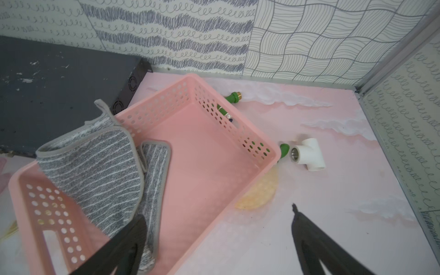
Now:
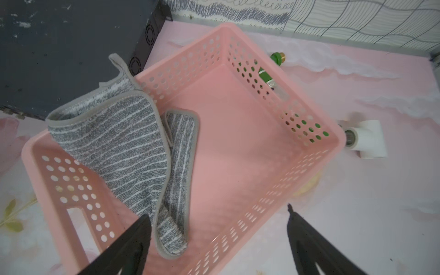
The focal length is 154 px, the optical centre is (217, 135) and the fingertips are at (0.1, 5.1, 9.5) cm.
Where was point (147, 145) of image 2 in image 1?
[122, 171]
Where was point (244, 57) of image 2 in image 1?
[206, 97]
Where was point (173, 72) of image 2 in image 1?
[148, 111]
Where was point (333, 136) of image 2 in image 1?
[272, 151]
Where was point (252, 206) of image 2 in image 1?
[217, 221]
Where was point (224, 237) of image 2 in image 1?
[190, 253]
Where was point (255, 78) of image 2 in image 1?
[215, 112]
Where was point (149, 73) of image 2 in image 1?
[127, 112]
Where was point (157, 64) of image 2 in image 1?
[134, 105]
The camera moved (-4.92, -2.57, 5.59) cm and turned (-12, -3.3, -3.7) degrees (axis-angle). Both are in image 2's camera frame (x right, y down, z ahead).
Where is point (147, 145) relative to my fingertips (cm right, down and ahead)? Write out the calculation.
Same point in image 1: (122, 171)
Lens distortion: small, but non-square pixels can throw off triangulation
Depth by eye ~ 23.8 cm
Right of the camera ~ -10.9 cm
Down from the camera ~ 1.4 cm
From the fingertips = (right, down, depth) - fingertips = (-10.9, 1.4, 23.8) - (0.1, 5.1, 9.5) = (-11.0, -3.7, 14.3) cm
Would closing now pinch that exact spot? no
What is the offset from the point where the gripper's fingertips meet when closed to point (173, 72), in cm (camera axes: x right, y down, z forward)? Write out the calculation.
Same point in image 1: (148, 111)
Lens distortion: small
Corrected for the turn = (148, 111) rotated by (12, 3.3, 3.7) degrees = (157, 73)
Disparity in x = 157 - 173 = -16 px
Pixels from centre = 157 - 217 = -60 px
Depth = (focal length * move right - pixels from centre * move ahead) / disparity = (154 * (-4.92) - (-60) * 5.59) / (-16) = (-757.68 - (-335.4)) / (-16) = -422.28 / (-16) = 26.4 cm
Right of the camera ~ -7.6 cm
Down from the camera ~ -10.1 cm
From the fingertips = (right, down, depth) - fingertips = (-7.6, -10.1, 26.4) - (0.1, 5.1, 9.5) = (-7.7, -15.2, 16.9) cm
Would closing now pinch that exact spot? no
